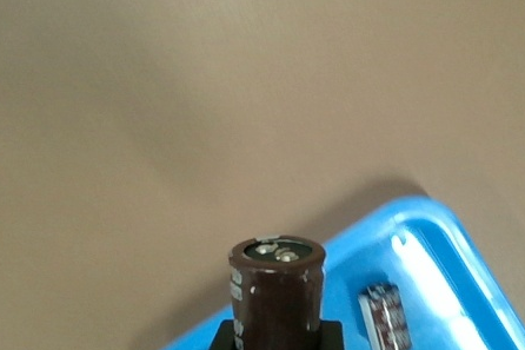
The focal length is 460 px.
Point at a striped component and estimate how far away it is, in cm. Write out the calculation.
Pixel: (385, 319)
Opposite edges: (365, 327), (405, 316)
Size in pixels = √((405 - 365)² + (327 - 316)²) = 41 px
Real size ≈ 2.9 cm
Depth = focal length × real size / size in pixels = 460 × 2.9 / 41 = 32.5 cm
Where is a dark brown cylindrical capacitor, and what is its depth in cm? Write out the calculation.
Pixel: (277, 316)
Opposite edges: (234, 342), (319, 342)
Size in pixels = 319 - 234 = 85 px
Real size ≈ 2.6 cm
Depth = focal length × real size / size in pixels = 460 × 2.6 / 85 = 14.1 cm
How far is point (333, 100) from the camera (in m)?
0.32
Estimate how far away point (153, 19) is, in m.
0.31
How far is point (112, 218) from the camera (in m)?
0.33
